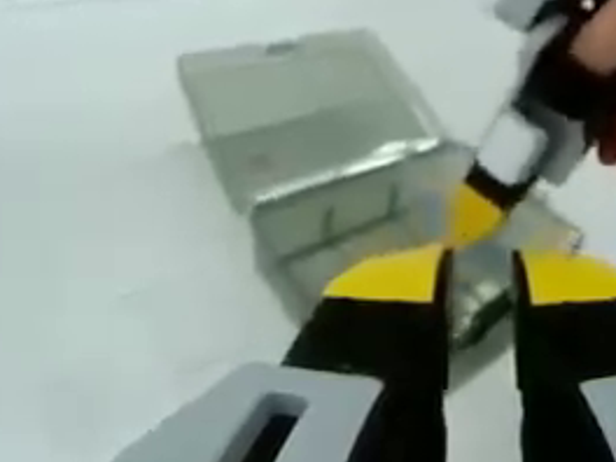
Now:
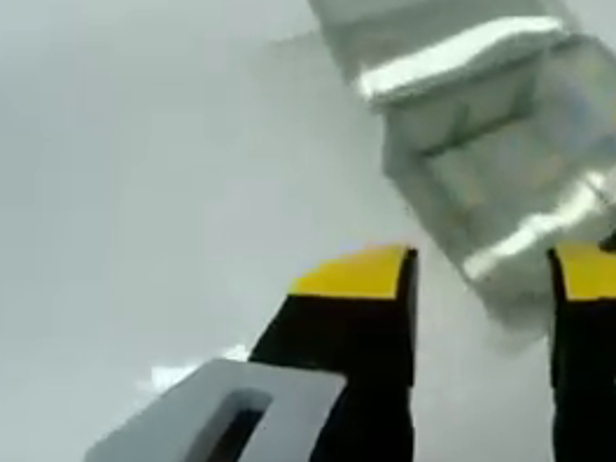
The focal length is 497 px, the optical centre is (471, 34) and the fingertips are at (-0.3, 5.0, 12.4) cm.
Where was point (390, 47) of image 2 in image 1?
[263, 155]
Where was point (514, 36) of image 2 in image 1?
[382, 142]
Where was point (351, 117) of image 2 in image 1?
[224, 221]
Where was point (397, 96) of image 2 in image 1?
[264, 199]
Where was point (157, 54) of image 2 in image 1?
[57, 154]
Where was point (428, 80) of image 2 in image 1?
[297, 184]
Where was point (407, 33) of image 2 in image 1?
[278, 142]
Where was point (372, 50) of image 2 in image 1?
[245, 157]
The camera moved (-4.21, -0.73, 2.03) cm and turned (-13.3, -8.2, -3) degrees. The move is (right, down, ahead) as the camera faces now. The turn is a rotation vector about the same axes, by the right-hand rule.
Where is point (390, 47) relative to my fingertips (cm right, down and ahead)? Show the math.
In image 1: (263, 155)
Lens distortion: too large to triangulate
Estimated depth ≈ 27.5 cm
Right of the camera = (x - centre x) * depth / focal length = (390 - 471) * 27.5 / 497 = -4.5 cm
Down from the camera = (y - centre y) * depth / focal length = (47 - 34) * 27.5 / 497 = 0.7 cm
Offset = (right, down, depth) - fingertips = (-4.5, 0.7, 27.5) - (-0.3, 5.0, 12.4) = (-4.2, -4.3, 15.1) cm
If I closed now, would that point be between the fingertips? no
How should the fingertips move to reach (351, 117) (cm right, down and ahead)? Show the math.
In image 1: (224, 221)
Lens distortion: too large to triangulate
Estimated depth ≈ 28.4 cm
Right of the camera ≈ -7.1 cm
Down from the camera ≈ 4.9 cm
Offset = (right, down, depth) - fingertips = (-7.1, 4.9, 28.4) - (-0.3, 5.0, 12.4) = (-6.8, -0.1, 16.0) cm
If I closed now, would that point be between the fingertips? no
